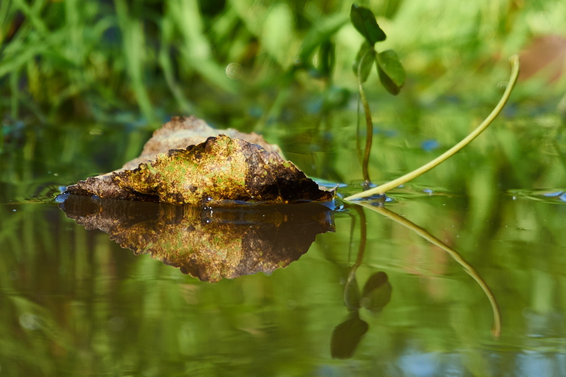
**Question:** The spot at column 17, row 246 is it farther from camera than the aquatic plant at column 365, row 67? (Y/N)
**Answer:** N

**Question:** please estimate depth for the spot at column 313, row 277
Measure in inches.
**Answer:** About 6.2in

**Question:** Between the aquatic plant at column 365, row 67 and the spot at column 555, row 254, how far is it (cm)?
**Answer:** About 5.9cm

